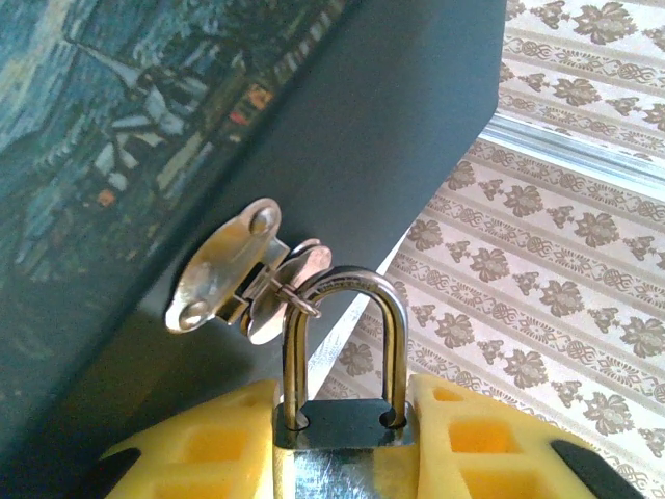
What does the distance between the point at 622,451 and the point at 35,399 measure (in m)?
0.822

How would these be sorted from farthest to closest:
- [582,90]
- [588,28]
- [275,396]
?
[582,90] > [588,28] > [275,396]

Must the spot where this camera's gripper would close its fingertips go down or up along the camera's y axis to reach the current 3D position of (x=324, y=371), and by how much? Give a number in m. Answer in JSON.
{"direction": "down", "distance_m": 0.181}

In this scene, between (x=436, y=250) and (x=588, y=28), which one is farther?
(x=436, y=250)

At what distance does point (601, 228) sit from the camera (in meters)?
0.724

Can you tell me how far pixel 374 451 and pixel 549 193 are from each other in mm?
814

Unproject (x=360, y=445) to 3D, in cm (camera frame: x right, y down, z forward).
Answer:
(0.4, 3.5, 7.3)

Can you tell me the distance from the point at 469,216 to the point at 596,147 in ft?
0.828

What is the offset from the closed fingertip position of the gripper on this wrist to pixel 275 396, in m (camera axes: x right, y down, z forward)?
(-0.014, -0.004, -0.011)

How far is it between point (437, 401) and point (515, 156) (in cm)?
83.0

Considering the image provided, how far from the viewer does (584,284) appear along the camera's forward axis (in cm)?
71.0

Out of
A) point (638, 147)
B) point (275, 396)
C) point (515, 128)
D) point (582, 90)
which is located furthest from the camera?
point (515, 128)

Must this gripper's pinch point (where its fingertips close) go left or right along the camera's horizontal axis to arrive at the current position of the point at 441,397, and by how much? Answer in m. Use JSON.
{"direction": "right", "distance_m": 0.019}

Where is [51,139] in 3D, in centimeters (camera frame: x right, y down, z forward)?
(-3.7, -1.4, 5.3)

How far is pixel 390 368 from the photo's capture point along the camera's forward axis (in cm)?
8.0

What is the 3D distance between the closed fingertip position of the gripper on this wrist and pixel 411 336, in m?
0.708

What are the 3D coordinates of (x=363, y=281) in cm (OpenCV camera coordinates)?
(0.5, 0.6, 7.6)

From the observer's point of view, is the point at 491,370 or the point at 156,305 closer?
the point at 156,305

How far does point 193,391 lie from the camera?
0.077 meters

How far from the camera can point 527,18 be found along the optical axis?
1.798 feet

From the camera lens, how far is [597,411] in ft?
2.161

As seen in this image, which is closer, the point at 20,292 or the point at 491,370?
the point at 20,292

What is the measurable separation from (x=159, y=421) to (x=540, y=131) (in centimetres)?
85.1

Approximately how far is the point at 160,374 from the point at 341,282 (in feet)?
0.114

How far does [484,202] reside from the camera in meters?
0.800

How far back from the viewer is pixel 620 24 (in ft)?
1.608

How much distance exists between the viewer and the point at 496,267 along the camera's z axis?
0.762 meters
